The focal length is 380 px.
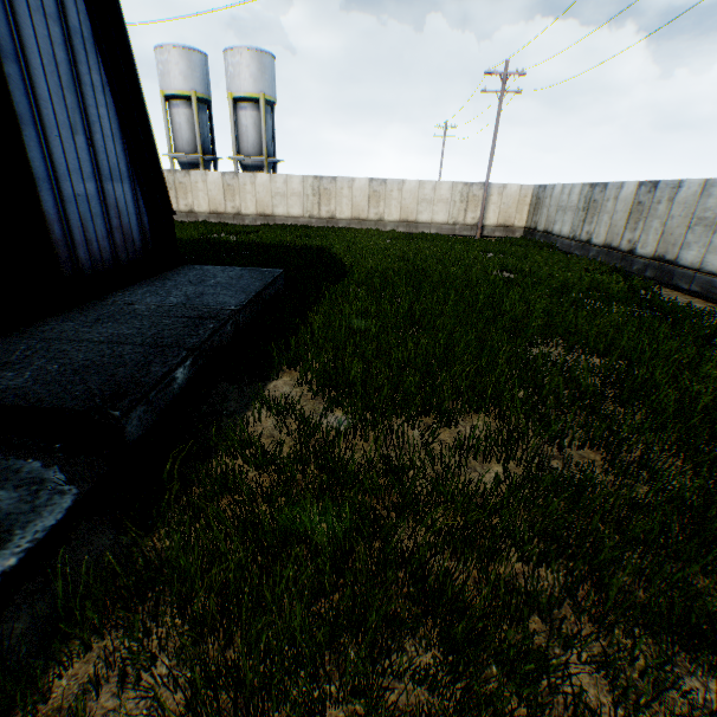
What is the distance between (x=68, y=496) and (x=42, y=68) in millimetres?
7827

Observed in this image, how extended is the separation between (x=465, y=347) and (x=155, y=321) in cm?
588

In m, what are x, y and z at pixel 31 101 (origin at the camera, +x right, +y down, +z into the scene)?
(-5.71, -4.49, 6.60)

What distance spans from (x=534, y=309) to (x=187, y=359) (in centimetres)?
840

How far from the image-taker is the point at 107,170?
8.56 meters

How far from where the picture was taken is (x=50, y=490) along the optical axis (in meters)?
3.56

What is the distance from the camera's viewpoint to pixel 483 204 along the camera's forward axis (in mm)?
25043

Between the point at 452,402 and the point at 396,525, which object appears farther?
the point at 452,402

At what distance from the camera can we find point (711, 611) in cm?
271

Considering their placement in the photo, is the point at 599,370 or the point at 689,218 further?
the point at 689,218

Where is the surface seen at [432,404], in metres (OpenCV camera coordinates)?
(1.10, 0.68, 5.64)

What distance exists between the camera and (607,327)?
8700 millimetres

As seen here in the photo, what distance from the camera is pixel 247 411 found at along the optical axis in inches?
215

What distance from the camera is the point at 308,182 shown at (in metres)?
28.3

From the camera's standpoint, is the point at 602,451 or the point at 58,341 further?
the point at 58,341

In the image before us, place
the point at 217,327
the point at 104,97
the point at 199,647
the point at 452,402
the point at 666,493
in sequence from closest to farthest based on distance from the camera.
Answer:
1. the point at 199,647
2. the point at 666,493
3. the point at 452,402
4. the point at 217,327
5. the point at 104,97

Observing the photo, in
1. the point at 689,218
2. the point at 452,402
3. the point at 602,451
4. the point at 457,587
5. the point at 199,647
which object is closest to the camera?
the point at 199,647

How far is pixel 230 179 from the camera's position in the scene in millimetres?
28421

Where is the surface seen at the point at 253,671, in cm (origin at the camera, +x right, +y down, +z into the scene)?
(-61, 183, 217)

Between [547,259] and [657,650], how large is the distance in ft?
59.1

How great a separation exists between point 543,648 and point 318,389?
4149 mm

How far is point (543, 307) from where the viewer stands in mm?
10255

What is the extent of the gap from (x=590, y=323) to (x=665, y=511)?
6.20 metres
